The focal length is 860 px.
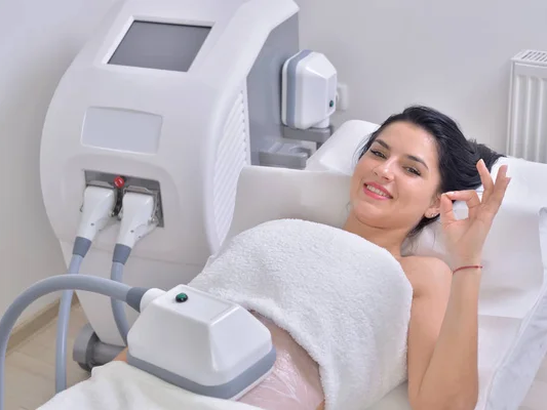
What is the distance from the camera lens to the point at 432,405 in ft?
4.77

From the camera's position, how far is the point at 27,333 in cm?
235

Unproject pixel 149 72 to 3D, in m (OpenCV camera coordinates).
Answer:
(-0.28, -0.30, 1.93)

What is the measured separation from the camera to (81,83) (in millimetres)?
1955

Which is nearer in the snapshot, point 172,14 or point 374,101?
point 172,14

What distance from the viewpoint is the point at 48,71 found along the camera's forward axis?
7.45 feet

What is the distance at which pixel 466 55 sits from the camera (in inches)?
92.1

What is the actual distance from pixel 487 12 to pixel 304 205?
0.84 metres

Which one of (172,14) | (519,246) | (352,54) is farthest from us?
(352,54)

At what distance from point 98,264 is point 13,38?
0.62 meters

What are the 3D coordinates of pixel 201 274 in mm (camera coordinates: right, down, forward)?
(-136, 131, 1624)

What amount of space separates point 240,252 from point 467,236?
42 cm

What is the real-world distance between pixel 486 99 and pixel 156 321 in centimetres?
141

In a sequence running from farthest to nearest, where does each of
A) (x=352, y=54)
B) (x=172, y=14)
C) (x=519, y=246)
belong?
1. (x=352, y=54)
2. (x=172, y=14)
3. (x=519, y=246)

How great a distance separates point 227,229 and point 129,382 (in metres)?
0.73

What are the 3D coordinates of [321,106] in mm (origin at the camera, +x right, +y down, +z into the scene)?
(126, -260, 2249)

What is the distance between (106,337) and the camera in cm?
215

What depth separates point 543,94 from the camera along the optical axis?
85.5 inches

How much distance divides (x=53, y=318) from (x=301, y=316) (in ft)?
3.88

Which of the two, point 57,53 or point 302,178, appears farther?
point 57,53

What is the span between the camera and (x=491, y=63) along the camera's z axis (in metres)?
2.31

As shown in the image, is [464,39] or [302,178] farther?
[464,39]

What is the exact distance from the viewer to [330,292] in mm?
1500
